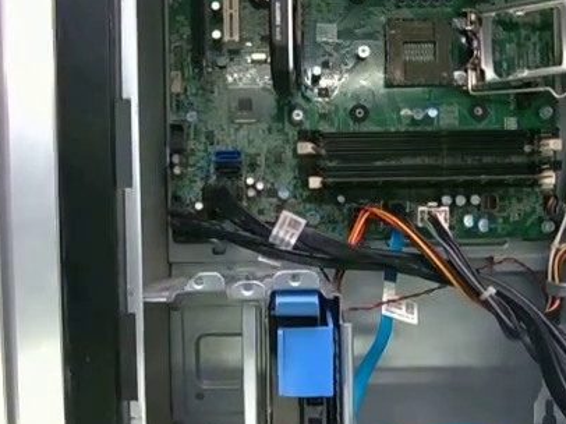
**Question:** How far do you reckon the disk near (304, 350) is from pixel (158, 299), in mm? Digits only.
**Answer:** 58

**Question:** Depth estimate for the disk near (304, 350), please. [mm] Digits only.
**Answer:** 205

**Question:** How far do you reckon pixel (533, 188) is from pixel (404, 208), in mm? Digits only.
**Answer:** 89

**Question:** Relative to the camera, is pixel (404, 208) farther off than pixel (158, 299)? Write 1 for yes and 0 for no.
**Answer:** 1

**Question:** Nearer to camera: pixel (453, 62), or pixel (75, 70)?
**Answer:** pixel (75, 70)

